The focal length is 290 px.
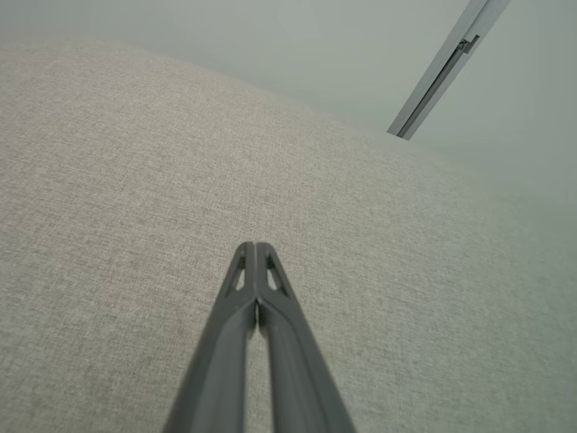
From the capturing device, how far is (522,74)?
648 mm

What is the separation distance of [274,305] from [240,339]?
13 millimetres

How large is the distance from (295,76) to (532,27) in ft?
1.529

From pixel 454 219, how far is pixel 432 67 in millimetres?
505

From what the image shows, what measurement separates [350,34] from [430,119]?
0.915ft

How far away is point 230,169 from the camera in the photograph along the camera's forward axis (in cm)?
22.4

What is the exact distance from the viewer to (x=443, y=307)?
0.652ft

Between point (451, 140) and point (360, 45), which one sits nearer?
point (360, 45)

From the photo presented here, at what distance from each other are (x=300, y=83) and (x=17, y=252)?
2.082ft

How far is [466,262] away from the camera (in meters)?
0.242

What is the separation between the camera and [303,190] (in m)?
0.236

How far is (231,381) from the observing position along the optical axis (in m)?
0.059

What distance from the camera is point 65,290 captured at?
0.126 metres

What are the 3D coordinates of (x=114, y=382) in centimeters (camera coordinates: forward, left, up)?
(11.0, 7.1, -6.8)

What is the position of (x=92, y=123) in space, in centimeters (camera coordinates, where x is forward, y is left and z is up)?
(21.2, 14.8, 7.1)

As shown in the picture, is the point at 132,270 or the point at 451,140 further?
the point at 451,140

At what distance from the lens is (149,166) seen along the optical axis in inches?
7.77

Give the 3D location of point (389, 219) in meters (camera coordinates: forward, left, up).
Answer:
(0.248, -0.082, -0.002)

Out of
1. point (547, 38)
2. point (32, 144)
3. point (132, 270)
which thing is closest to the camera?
point (132, 270)

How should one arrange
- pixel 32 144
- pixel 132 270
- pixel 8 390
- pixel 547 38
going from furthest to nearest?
pixel 547 38 > pixel 32 144 > pixel 132 270 > pixel 8 390

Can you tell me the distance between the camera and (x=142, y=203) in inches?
6.83

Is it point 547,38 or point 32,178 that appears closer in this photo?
point 32,178

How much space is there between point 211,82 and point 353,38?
38.8cm
